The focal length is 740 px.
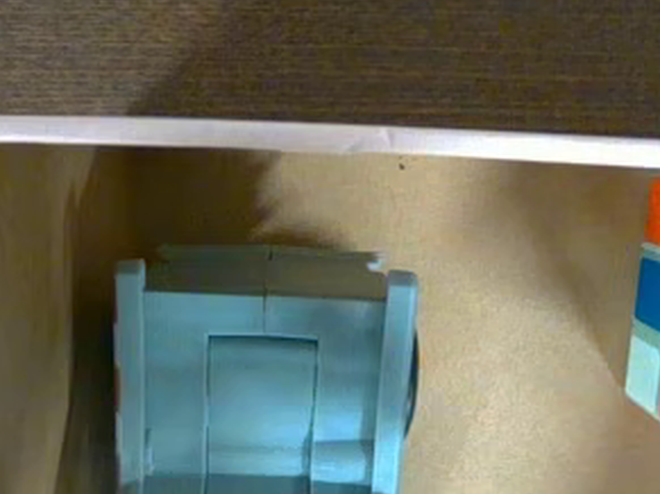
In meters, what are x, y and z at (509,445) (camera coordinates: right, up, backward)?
(0.046, -0.052, -0.192)

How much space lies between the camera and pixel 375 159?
0.176m

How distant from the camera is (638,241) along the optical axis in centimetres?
18.5

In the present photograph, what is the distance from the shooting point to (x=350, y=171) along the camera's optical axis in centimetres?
17.6

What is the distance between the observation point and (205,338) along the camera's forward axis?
0.115m

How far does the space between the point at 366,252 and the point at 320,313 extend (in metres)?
0.064

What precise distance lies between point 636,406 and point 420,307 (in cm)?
6.3

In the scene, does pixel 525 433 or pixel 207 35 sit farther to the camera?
pixel 525 433

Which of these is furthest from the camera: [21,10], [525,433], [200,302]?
[525,433]

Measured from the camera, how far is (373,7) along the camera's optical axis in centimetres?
17.2

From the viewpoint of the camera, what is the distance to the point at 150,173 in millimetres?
173

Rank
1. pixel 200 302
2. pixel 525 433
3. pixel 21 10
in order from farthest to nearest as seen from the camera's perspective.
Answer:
1. pixel 525 433
2. pixel 21 10
3. pixel 200 302

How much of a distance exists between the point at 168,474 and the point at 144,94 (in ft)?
0.301

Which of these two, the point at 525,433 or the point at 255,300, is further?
the point at 525,433

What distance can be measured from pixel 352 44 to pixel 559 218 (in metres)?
0.064

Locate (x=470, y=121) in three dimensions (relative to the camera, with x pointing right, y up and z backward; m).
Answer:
(0.032, 0.029, -0.178)

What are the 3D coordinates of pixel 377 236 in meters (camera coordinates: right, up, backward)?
(0.011, 0.002, -0.180)

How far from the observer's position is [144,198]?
6.88 inches

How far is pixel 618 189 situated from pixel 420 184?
0.047 meters

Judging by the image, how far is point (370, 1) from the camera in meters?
0.172

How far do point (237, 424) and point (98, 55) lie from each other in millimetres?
97

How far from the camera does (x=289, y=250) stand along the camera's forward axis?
6.54 inches

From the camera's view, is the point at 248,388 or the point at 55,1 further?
the point at 55,1
